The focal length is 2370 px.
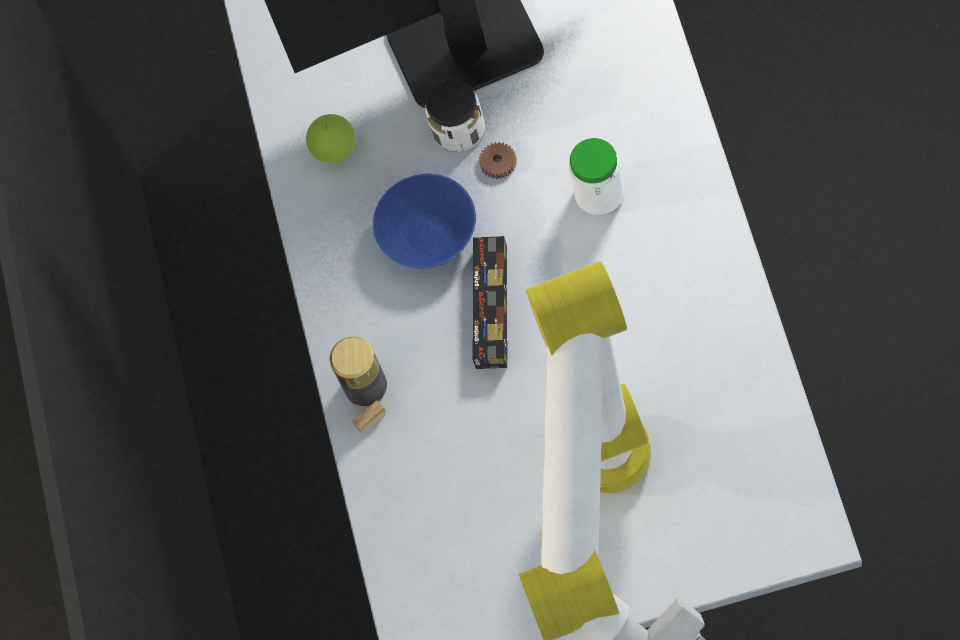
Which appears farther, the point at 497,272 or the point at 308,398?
the point at 308,398

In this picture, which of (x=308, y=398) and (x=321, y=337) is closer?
(x=321, y=337)

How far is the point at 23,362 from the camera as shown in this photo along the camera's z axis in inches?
129.14

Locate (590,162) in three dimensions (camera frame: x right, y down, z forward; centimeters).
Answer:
(16.5, -23.5, 352.9)

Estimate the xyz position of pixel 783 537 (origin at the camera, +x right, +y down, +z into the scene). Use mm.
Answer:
(434, 311, 3391)

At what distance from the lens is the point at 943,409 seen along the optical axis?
4372 millimetres

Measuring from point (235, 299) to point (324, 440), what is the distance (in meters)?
0.355

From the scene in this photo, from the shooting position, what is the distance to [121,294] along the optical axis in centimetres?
415.7

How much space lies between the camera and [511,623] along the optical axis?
3393mm

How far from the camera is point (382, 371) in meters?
3.526

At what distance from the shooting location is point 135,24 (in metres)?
4.928

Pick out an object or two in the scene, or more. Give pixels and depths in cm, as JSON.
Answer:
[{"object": "jar", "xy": [454, 115], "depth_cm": 361.7}, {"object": "block", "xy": [369, 416], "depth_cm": 352.1}]

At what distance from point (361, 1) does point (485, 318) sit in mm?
510

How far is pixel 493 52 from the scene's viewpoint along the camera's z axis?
3752mm

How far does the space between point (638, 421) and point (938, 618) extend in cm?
114.7

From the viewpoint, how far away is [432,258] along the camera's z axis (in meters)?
3.627

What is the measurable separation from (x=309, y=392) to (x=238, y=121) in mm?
620

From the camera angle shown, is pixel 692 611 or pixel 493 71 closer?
pixel 692 611
